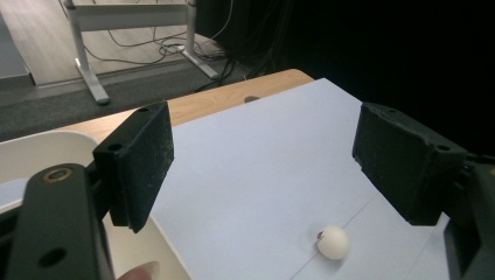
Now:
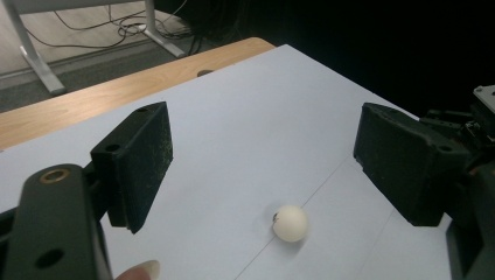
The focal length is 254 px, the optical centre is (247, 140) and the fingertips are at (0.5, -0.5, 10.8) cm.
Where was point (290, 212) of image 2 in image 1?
[334, 232]
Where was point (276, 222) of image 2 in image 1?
[321, 239]
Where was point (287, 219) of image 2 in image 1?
[332, 237]
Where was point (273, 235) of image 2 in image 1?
[317, 251]
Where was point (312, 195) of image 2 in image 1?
[351, 219]
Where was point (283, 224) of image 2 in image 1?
[328, 242]
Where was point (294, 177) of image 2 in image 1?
[334, 202]
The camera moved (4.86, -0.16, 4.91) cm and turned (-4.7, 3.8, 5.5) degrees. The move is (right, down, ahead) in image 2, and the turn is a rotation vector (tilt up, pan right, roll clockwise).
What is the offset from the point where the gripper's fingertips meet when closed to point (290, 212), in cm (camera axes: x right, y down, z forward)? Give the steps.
In image 1: (334, 232)
Lens distortion: small
Without the rotation = (334, 232) rotated by (4.7, -3.8, -5.5) degrees = (321, 200)
Parallax in x = 321 - 290 = 31 px
Pixels from centre = 321 - 247 = 74 px
Depth = (focal length · move right - pixels from centre · move ahead) / parallax = (254 · 4.86 - 74 · 4.91) / 31 = (1234.44 - 363.34) / 31 = 871.1 / 31 = 28.1 cm
Right of the camera = (x - centre x) · depth / focal length = (290 - 247) · 28.1 / 254 = 4.8 cm
Down from the camera = (y - centre y) · depth / focal length = (212 - 140) · 28.1 / 254 = 8.0 cm
Offset = (right, down, depth) - fingertips = (4.8, 8.0, 28.1) - (0.5, -0.5, 10.8) = (4.3, 8.5, 17.3) cm
Would the fingertips close on that exact spot? no
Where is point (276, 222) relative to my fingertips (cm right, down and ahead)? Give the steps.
In image 1: (321, 239)
Lens distortion: small
Without the rotation = (321, 239) rotated by (4.7, -3.8, -5.5) degrees = (309, 208)
Parallax in x = 309 - 276 = 33 px
Pixels from centre = 309 - 247 = 62 px
Depth = (focal length · move right - pixels from centre · move ahead) / parallax = (254 · 4.86 - 62 · 4.91) / 33 = (1234.44 - 304.42) / 33 = 930.02 / 33 = 28.2 cm
Right of the camera = (x - centre x) · depth / focal length = (276 - 247) · 28.2 / 254 = 3.2 cm
Down from the camera = (y - centre y) · depth / focal length = (222 - 140) · 28.2 / 254 = 9.1 cm
Offset = (right, down, depth) - fingertips = (3.2, 9.1, 28.2) - (0.5, -0.5, 10.8) = (2.7, 9.6, 17.4) cm
Would the fingertips close on that exact spot? no
